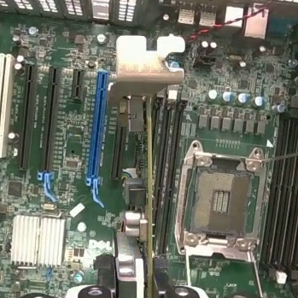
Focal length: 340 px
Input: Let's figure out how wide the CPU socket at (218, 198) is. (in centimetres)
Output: The CPU socket at (218, 198): about 7.7 cm.
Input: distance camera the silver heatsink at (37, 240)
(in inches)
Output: It's roughly 11.5 in from the lens.
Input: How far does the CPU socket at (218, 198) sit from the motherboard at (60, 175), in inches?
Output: Best guess: 5.5 in.
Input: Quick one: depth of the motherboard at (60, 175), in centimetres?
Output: Close to 29.5 cm.
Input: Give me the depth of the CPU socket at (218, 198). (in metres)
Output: The CPU socket at (218, 198) sits about 0.300 m away.
